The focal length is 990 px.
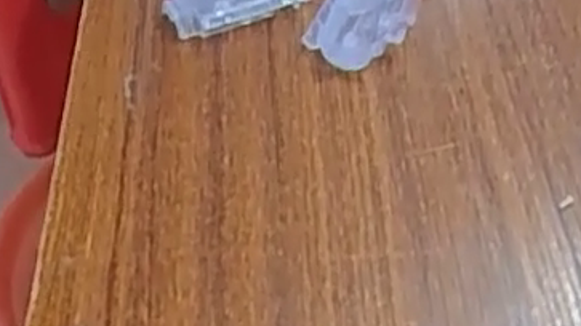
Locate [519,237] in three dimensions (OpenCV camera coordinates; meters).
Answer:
(0.087, 0.028, 0.371)

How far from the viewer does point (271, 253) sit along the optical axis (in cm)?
37.4

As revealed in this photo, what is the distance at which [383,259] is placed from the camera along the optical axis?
367mm

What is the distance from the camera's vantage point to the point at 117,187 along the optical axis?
0.401 metres

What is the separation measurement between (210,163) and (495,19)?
0.150m

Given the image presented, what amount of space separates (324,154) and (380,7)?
0.092m

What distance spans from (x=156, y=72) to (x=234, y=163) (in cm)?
6.3

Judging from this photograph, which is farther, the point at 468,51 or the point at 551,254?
the point at 468,51

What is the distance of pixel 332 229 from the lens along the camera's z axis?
37.8cm

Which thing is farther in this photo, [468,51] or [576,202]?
[468,51]

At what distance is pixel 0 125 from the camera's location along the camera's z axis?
1401 millimetres

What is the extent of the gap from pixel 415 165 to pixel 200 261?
0.316 feet

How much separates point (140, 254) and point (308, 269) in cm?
6.5

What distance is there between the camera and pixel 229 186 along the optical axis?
1.307 feet

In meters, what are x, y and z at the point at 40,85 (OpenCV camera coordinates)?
(-0.321, -0.100, 1.291)

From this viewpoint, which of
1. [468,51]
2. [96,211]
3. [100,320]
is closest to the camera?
[100,320]

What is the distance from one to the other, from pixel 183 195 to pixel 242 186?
0.93 inches

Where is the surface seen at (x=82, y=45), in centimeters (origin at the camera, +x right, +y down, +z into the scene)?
(-9.8, -5.6, 47.3)

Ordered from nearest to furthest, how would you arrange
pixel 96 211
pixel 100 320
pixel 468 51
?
pixel 100 320, pixel 96 211, pixel 468 51

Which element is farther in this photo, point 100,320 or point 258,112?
point 258,112

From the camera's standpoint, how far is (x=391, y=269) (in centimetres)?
36.4

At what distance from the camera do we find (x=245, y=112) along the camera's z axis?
42.5 centimetres

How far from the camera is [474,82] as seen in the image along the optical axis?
426 mm
